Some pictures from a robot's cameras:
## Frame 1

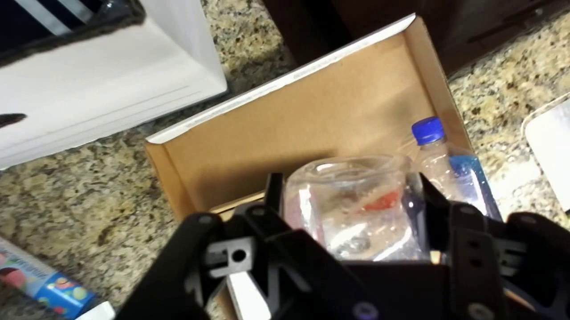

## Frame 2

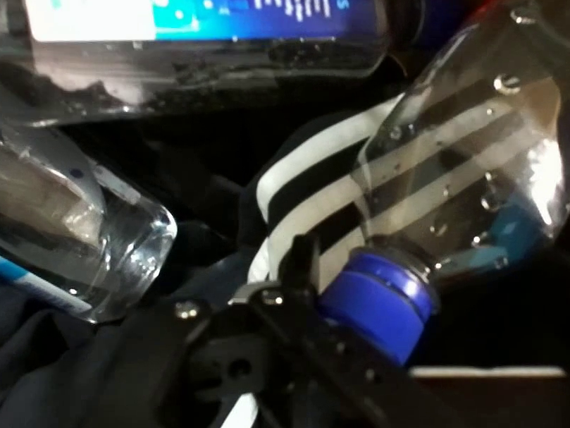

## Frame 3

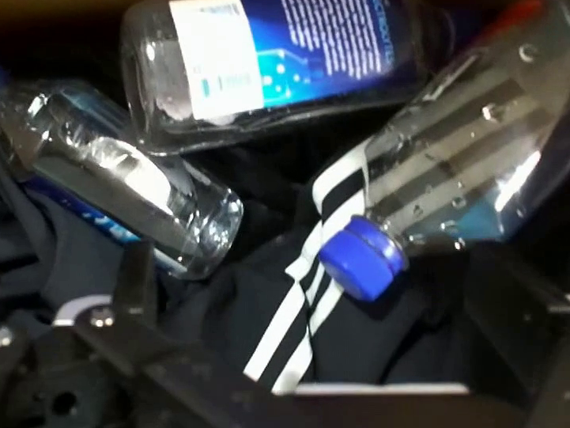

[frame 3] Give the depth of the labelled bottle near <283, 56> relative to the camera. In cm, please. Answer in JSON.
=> {"estimate_cm": 24.4}
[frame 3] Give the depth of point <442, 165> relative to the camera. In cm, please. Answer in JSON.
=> {"estimate_cm": 24.3}
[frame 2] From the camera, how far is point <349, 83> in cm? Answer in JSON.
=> {"estimate_cm": 20.2}
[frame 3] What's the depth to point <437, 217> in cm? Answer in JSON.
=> {"estimate_cm": 24.4}
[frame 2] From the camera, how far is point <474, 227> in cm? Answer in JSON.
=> {"estimate_cm": 14.3}
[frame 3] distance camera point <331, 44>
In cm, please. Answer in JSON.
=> {"estimate_cm": 25.1}
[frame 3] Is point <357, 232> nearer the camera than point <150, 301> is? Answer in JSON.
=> {"estimate": false}
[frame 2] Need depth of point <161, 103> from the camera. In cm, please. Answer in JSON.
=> {"estimate_cm": 17.5}
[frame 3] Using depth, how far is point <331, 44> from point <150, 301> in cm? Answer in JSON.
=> {"estimate_cm": 16.2}
